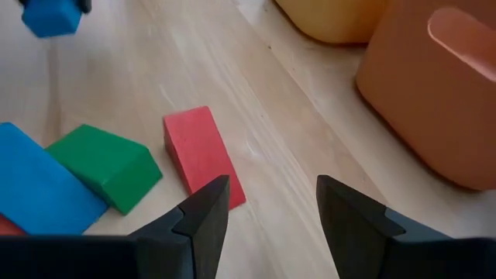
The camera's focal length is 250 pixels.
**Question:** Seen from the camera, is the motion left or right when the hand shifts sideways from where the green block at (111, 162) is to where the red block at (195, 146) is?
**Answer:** Right

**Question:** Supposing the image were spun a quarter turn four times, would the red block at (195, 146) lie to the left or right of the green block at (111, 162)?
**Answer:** Right

